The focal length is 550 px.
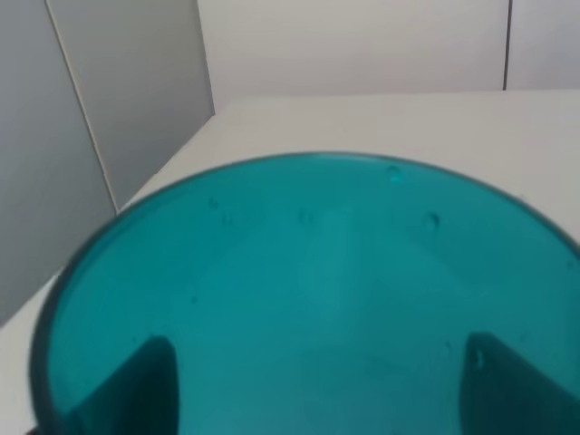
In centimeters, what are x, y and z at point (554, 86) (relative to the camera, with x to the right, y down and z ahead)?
(32.1, -16.6, 68.8)

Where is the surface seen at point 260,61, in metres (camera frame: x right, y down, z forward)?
(-0.045, -0.209, 0.722)

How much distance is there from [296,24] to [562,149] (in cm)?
35.2

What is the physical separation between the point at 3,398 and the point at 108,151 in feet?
1.160

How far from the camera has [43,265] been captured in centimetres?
52.2

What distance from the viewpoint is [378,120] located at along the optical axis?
1.928 ft

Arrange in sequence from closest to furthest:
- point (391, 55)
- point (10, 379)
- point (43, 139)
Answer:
point (10, 379), point (43, 139), point (391, 55)

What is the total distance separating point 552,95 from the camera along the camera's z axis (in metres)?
0.613

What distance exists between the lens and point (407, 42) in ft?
2.202

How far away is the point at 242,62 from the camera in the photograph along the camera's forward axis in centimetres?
73.0

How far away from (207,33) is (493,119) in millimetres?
380

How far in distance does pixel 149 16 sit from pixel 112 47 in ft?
0.239

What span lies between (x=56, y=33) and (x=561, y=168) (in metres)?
0.453

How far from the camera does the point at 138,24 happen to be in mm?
601

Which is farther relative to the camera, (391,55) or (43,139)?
(391,55)

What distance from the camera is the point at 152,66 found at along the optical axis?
639mm

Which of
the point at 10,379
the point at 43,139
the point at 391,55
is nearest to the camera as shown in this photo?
the point at 10,379

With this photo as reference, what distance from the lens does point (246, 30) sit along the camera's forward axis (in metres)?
0.705

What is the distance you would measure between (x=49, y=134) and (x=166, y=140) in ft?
0.634

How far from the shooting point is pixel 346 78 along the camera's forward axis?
2.324 ft

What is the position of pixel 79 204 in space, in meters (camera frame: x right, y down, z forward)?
(-0.218, -0.017, 0.558)

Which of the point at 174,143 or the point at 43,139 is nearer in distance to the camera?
the point at 43,139
